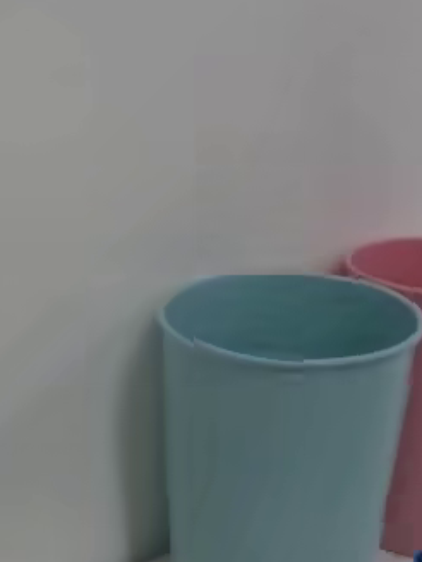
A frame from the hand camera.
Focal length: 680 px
which nearer the surface at (354, 258) or the surface at (114, 418): the surface at (114, 418)
estimated 3D distance, the surface at (354, 258) to the surface at (314, 9): 18.7 centimeters
range to the surface at (314, 9): 50.9 centimeters
distance from camera to the surface at (114, 447): 47.9 centimeters
which nearer the surface at (146, 165) or the surface at (290, 188): the surface at (146, 165)
